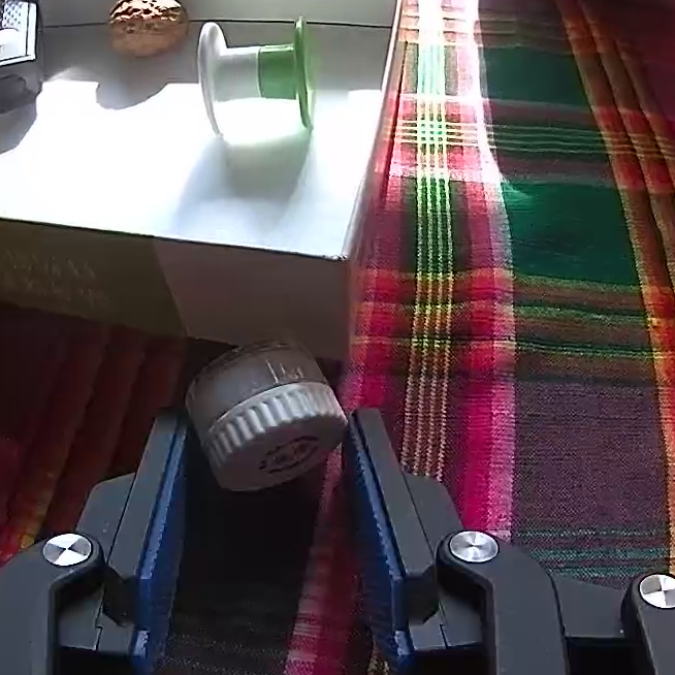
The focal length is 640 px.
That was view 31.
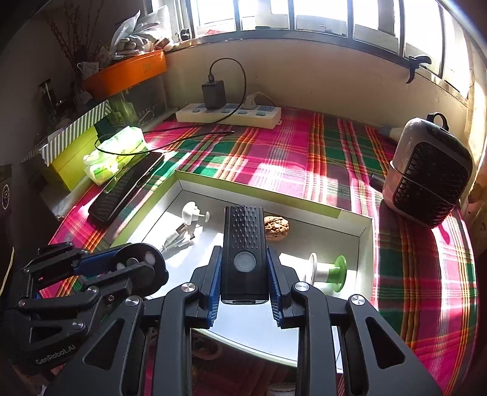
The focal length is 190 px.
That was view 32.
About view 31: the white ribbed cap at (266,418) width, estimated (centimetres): 2.5
